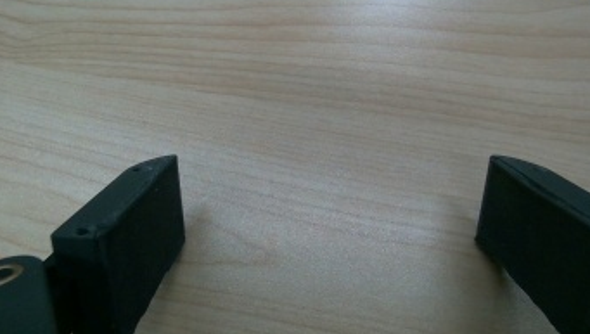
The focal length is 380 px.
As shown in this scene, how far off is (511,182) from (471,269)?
0.097 feet

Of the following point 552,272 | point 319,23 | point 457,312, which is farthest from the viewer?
point 319,23

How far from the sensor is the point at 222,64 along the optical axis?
13.0 centimetres

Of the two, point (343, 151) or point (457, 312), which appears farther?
point (343, 151)

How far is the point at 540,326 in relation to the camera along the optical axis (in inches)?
3.61

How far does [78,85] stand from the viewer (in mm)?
127

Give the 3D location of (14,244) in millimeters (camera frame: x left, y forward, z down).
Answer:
(76, 103, 21)

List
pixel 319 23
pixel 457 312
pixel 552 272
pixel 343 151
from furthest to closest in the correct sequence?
1. pixel 319 23
2. pixel 343 151
3. pixel 457 312
4. pixel 552 272

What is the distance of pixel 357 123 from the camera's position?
119mm

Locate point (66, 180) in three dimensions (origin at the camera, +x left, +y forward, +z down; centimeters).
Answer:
(6.7, 11.1, 0.4)

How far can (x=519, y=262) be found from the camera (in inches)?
3.11

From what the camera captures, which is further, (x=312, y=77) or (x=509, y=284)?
(x=312, y=77)

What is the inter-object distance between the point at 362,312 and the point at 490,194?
42mm

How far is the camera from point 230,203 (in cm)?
10.7

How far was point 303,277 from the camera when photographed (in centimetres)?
9.8

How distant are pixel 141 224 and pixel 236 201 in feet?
0.13

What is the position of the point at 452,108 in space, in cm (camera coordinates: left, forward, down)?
(-5.1, 12.1, -1.9)

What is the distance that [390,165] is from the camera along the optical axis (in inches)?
4.41

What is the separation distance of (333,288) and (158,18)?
11.6 cm

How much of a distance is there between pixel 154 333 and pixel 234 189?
0.135ft

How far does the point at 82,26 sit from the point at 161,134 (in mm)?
61

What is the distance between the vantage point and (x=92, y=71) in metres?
0.13

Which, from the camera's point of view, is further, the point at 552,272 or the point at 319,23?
the point at 319,23
